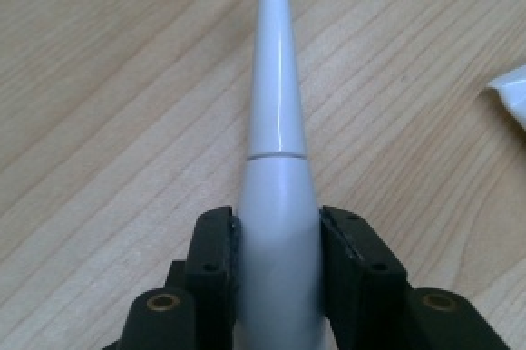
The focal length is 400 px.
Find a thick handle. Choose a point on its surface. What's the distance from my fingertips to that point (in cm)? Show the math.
Where the fingertips would meet: at (269, 243), depth ≈ 11.4 cm
Thick handle: at (278, 272), depth ≈ 8.8 cm
Forward = object depth - fingertip depth = 8.8 - 11.4 = -2.6 cm
Right of the fingertips ≈ 0.0 cm
Down from the fingertips ≈ 0.5 cm
Total distance = √(forward² + right² + down²) = √((-2.6)² + 0.0² + 0.5²) = 2.6 cm
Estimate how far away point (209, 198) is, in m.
0.126
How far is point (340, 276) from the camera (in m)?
0.083
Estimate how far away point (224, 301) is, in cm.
7.4
